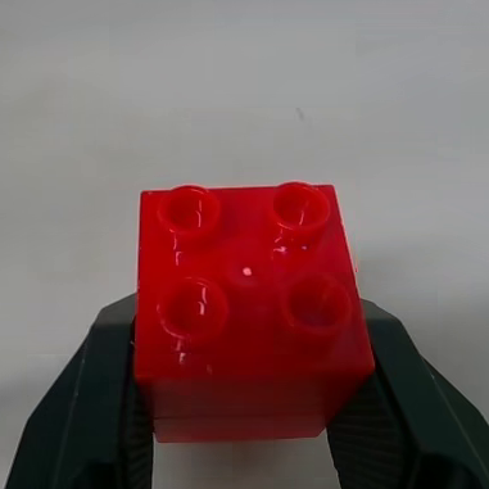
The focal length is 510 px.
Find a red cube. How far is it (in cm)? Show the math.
Location: (252, 348)
Endpoints: (137, 316), (361, 307)
Apparent span = sqrt((361 - 137)**2 + (316 - 307)**2) = 224 px
True span ~ 3.1 cm
Distance = focal length * true span / apparent span = 510 * 3.1 / 224 = 7.1 cm
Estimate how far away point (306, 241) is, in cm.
7.4
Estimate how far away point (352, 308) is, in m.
0.070
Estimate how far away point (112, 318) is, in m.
0.078
